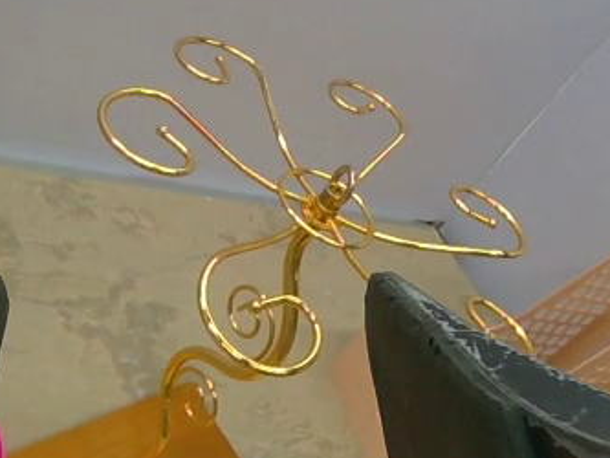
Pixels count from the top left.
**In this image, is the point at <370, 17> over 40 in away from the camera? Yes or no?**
No.

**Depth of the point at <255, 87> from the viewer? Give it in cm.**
It's about 82.6 cm away.

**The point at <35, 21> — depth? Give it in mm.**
Roughly 659 mm.

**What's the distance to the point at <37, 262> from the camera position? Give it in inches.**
Somewhere near 26.1 in.

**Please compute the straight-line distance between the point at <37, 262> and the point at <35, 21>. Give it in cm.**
Close to 23.6 cm.

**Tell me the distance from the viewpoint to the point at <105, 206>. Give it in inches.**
It's roughly 30.4 in from the lens.

